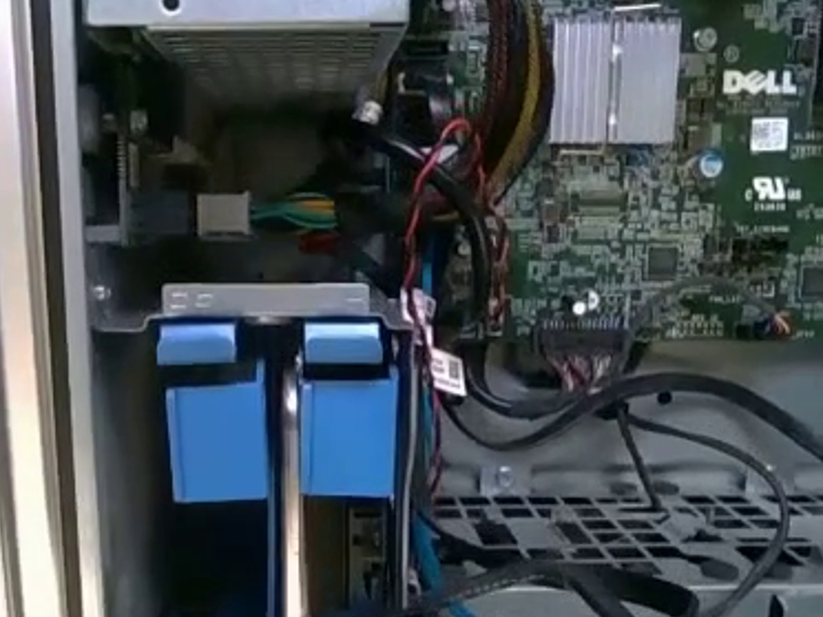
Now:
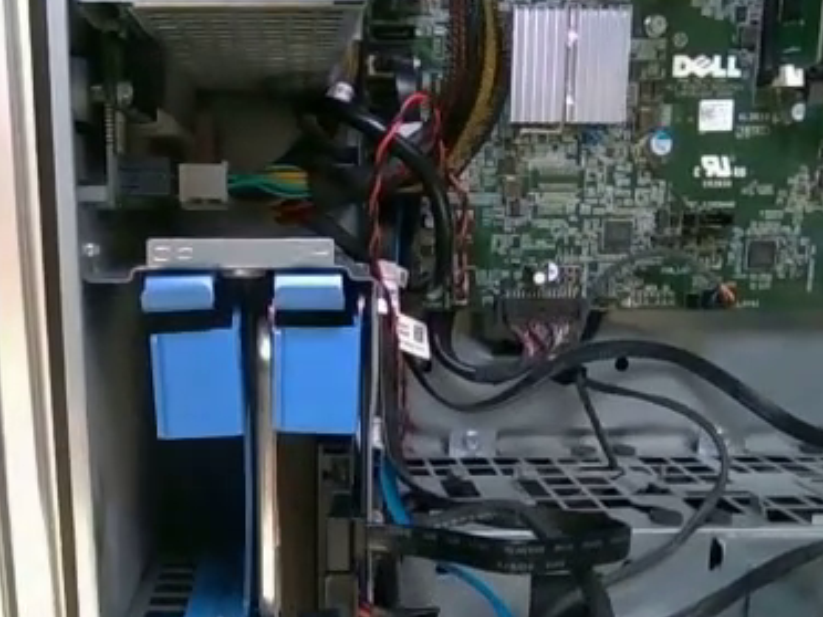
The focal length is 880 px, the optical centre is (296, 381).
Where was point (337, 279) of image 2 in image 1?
[373, 329]
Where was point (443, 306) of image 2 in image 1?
[476, 337]
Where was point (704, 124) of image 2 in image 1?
[757, 144]
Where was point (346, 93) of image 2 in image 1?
[374, 113]
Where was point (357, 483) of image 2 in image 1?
[390, 543]
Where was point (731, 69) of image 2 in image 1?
[786, 85]
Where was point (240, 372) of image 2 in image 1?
[264, 428]
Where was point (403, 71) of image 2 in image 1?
[436, 90]
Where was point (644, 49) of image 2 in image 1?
[693, 65]
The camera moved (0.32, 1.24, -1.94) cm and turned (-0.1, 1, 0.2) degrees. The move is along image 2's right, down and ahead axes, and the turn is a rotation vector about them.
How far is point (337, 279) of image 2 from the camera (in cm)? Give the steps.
Same point in image 1: (373, 329)
Lens distortion: small
Without the rotation = (373, 329) rotated by (0.1, -1, -0.2) degrees = (357, 327)
Parallax in y = 327 − 279 = 48 px
Pixels from centre = 327 − 381 = -54 px
Depth = (focal length × move down − pixels from centre × move ahead) / parallax = (880 × 1.24 − (-54) × (-1.94)) / 48 = (1091.2 − 104.76) / 48 = 986.44 / 48 = 20.6 cm
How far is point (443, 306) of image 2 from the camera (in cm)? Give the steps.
Same point in image 1: (476, 337)
Lens distortion: small
Without the rotation = (476, 337) rotated by (0.1, -1, -0.2) degrees = (460, 335)
Parallax in y = 335 − 306 = 29 px
Pixels from centre = 335 − 381 = -46 px
Depth = (focal length × move down − pixels from centre × move ahead) / parallax = (880 × 1.24 − (-46) × (-1.94)) / 29 = (1091.2 − 89.24) / 29 = 1001.96 / 29 = 34.6 cm
